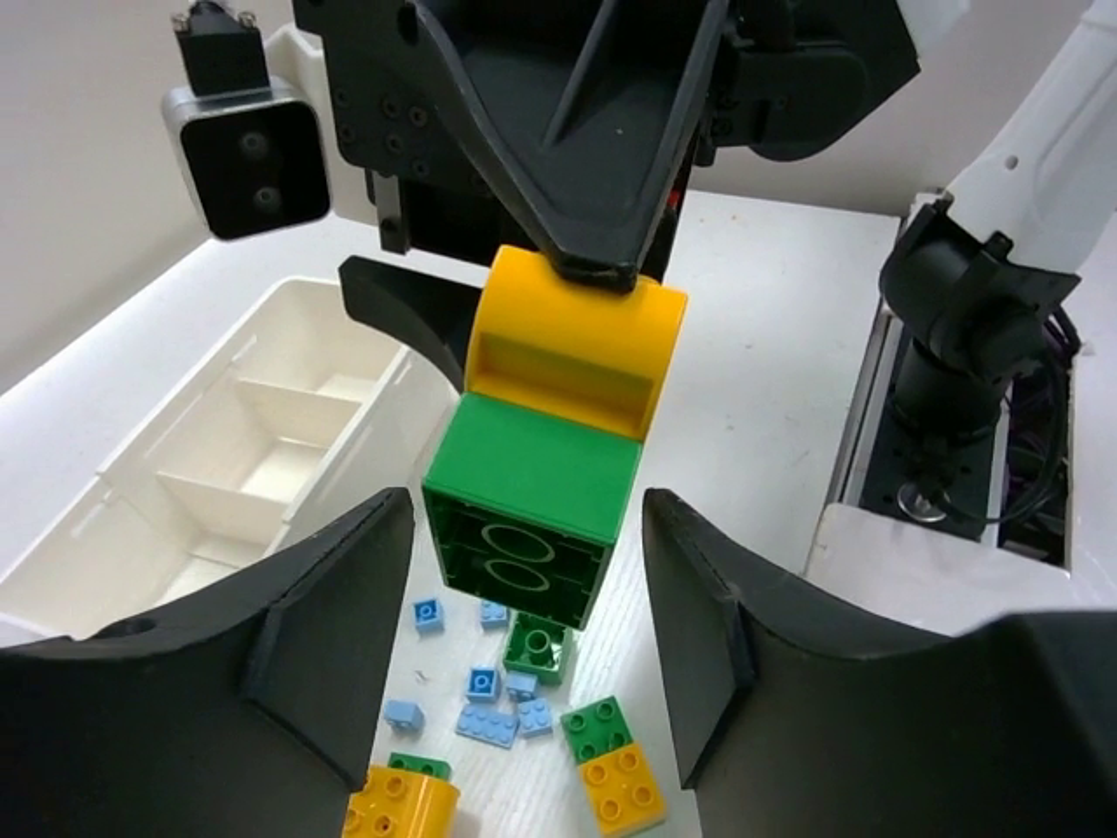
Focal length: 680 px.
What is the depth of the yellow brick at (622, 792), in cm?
30.6
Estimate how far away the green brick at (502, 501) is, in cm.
10.8
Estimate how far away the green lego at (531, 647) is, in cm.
38.4
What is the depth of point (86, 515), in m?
0.395
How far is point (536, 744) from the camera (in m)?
0.356
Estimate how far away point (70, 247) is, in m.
0.658
